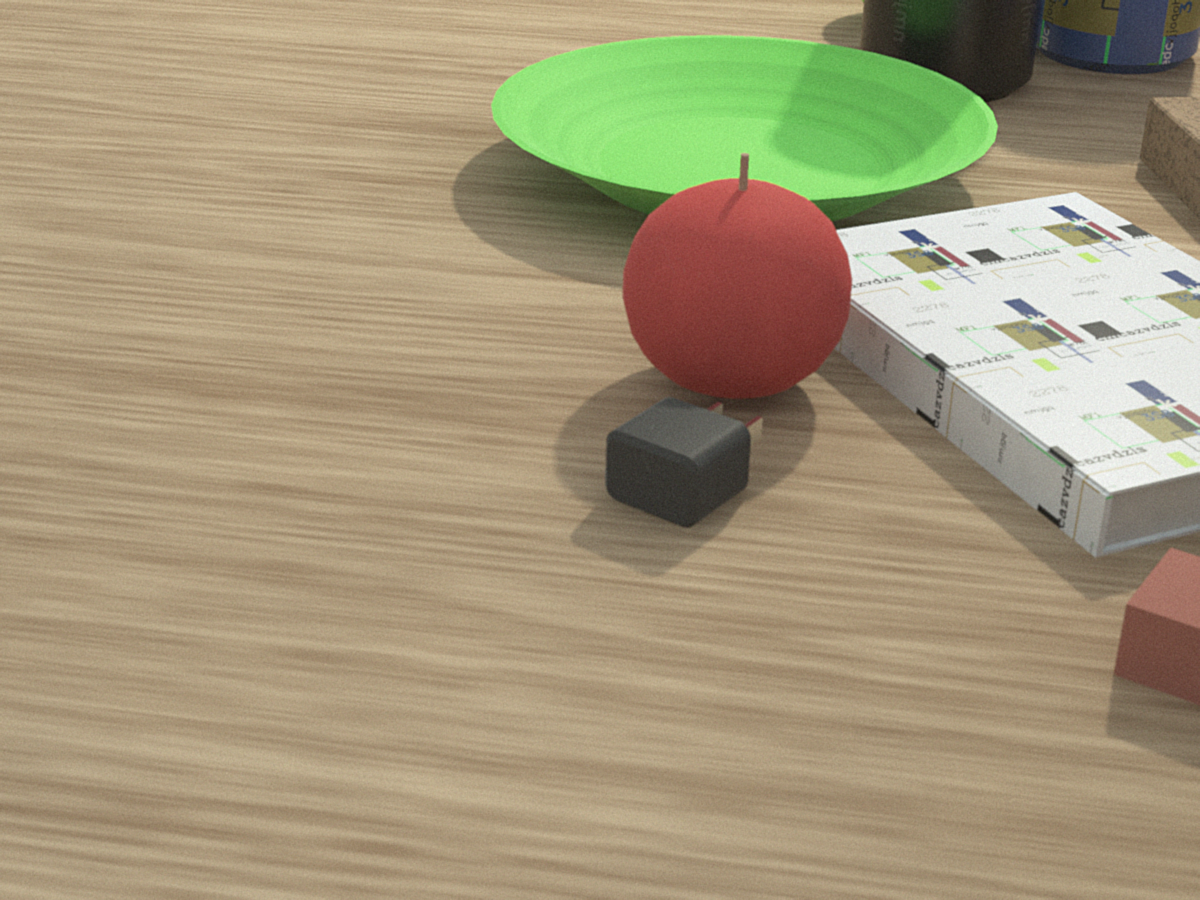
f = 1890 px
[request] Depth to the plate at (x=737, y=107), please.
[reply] 748 mm
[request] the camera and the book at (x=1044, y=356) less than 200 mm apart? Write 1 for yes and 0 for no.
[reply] 0
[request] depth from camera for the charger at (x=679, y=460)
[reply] 468 mm
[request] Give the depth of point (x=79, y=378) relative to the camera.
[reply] 544 mm
